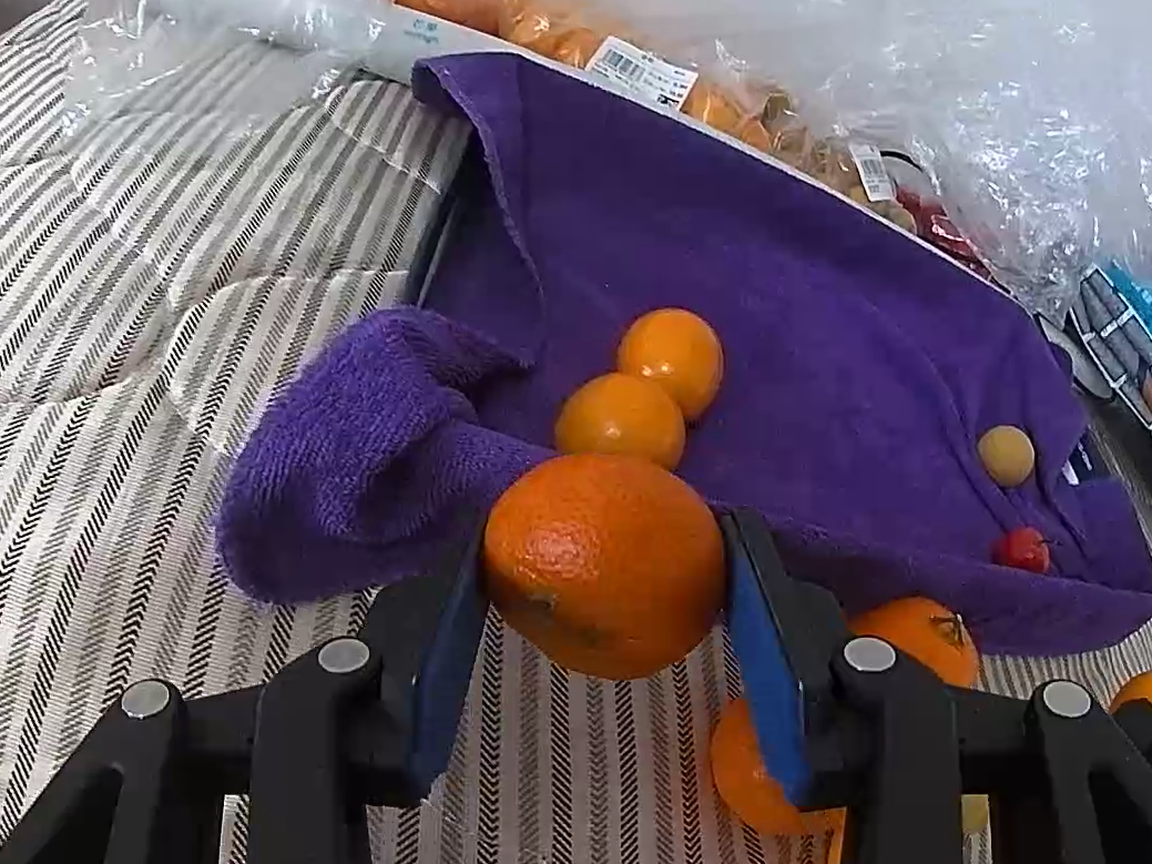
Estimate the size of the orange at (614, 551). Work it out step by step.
Physical size ≈ 3.5 cm
Opposite edges: (537, 644), (677, 478)
Size in pixels = √((677 − 537)² + (644 − 478)²) = 217 px
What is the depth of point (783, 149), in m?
0.381
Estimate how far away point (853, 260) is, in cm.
33.0
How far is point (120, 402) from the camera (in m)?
0.137
